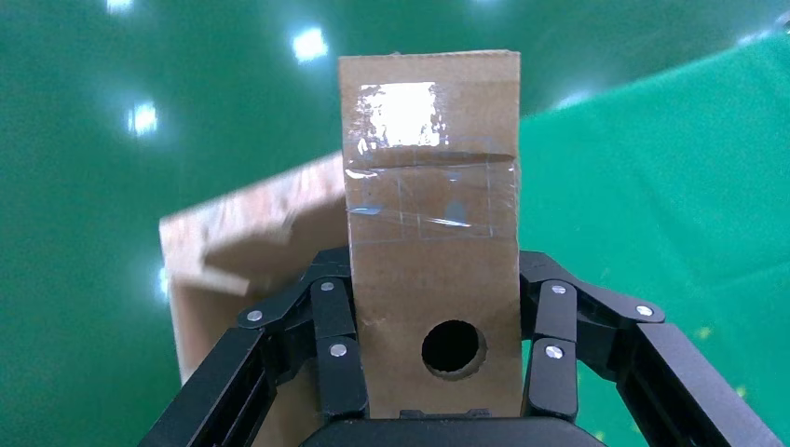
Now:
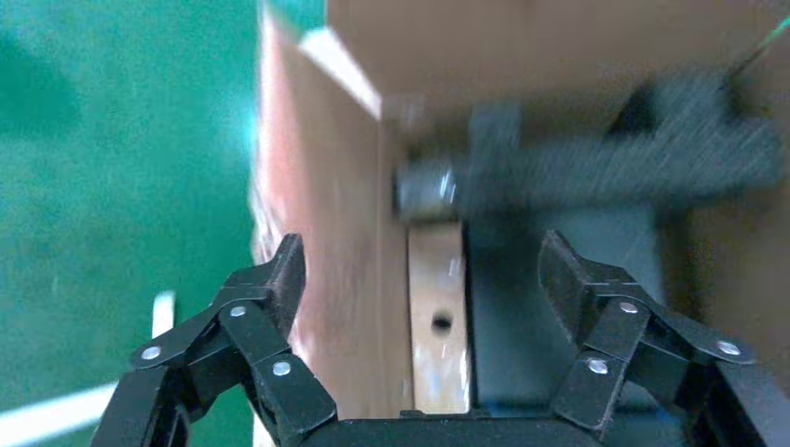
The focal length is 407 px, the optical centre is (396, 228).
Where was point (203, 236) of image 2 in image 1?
[143, 390]
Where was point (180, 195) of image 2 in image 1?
[118, 366]
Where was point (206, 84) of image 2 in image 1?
[123, 284]
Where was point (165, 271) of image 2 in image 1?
[117, 426]
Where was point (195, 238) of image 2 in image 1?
[137, 394]
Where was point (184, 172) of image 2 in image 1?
[119, 349]
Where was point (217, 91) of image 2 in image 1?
[133, 287]
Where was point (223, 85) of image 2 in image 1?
[136, 282]
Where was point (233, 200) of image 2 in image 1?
[160, 358]
